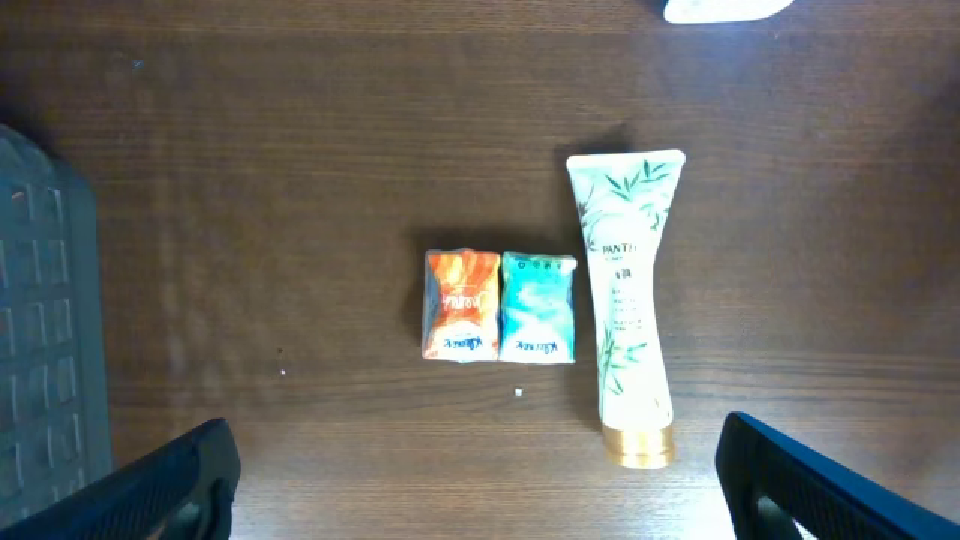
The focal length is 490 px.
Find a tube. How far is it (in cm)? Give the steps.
Location: (624, 182)
Endpoints: (626, 155), (626, 465)
Span in the image = 465 - 155 = 310 px
Physical span: about 20.9 cm
Depth = focal length * physical span / span in the image = 490 * 20.9 / 310 = 33.0 cm
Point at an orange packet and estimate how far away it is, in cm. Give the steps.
Location: (461, 287)
Endpoints: (460, 249), (460, 360)
Span in the image = 360 - 249 = 111 px
Physical span: about 7.6 cm
Depth = focal length * physical span / span in the image = 490 * 7.6 / 111 = 33.5 cm
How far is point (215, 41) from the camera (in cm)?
34.1
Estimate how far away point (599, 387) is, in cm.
33.1
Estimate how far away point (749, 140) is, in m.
0.359
